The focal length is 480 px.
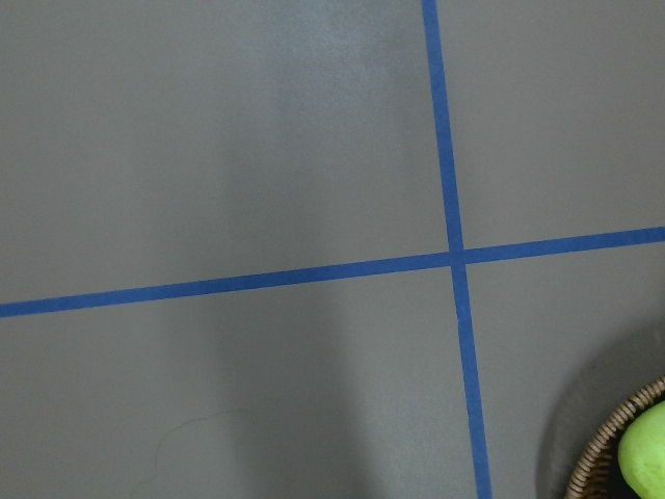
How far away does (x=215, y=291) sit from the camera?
343mm

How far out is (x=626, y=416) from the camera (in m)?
0.280

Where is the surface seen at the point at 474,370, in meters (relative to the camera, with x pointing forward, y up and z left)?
(0.329, -0.084, -0.097)

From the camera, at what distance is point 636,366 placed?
321mm

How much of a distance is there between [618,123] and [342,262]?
8.23 inches

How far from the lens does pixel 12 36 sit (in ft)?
1.170

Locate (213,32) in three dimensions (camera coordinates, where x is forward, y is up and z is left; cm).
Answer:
(34.4, 15.5, 8.6)

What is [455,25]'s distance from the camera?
33.1 centimetres

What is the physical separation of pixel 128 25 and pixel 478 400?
1.202 ft

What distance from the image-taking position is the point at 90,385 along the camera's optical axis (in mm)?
350

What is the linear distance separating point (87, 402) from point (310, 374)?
0.543 feet

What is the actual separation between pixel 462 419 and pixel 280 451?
13.0 centimetres

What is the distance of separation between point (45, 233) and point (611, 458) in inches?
16.50

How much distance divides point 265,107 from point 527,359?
9.92 inches

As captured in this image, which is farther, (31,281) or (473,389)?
(31,281)

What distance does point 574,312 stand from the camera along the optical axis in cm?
32.4

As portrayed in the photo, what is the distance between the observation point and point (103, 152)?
1.149 ft

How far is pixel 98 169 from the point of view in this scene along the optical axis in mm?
351

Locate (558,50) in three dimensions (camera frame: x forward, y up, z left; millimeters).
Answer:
(325, 134, -153)

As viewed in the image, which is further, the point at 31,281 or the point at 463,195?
the point at 31,281
